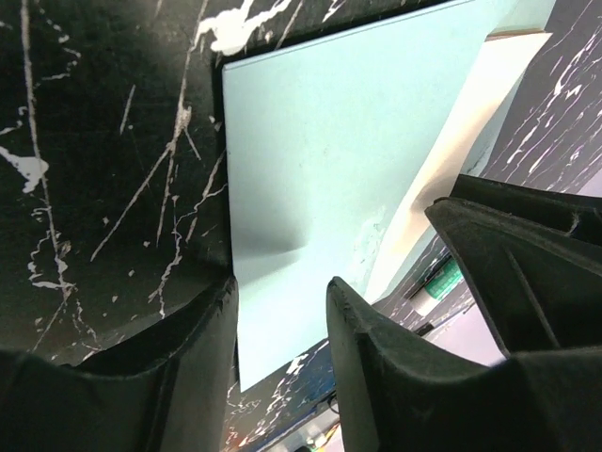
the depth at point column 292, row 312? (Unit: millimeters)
Around 204 mm.
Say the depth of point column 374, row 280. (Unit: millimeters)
Point column 374, row 280 sits about 256 mm away.
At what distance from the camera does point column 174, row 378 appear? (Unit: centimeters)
Depth: 6 cm.
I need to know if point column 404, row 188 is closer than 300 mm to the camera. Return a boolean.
true
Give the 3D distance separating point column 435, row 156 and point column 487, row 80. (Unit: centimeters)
About 3 cm.
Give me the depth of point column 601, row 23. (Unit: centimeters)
I'd say 20 cm.
